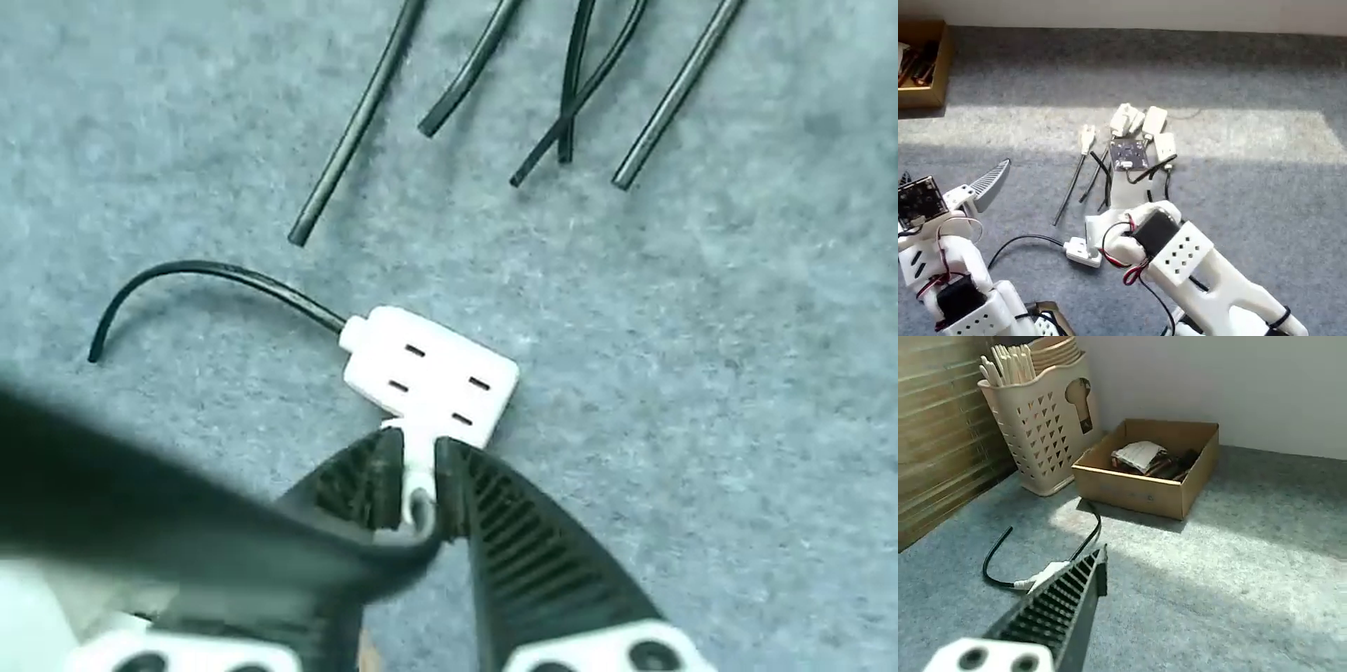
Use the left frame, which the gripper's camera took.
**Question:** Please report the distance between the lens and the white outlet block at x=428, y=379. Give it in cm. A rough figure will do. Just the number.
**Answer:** 19

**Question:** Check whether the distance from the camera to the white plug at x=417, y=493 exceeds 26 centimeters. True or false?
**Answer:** False

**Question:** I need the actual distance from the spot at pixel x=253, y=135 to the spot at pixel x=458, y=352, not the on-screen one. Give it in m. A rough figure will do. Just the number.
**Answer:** 0.10

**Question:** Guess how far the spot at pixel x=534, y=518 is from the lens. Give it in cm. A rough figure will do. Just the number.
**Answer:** 10

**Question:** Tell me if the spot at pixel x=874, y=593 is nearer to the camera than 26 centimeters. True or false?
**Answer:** True

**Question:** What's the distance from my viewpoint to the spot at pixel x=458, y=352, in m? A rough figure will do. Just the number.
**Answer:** 0.19

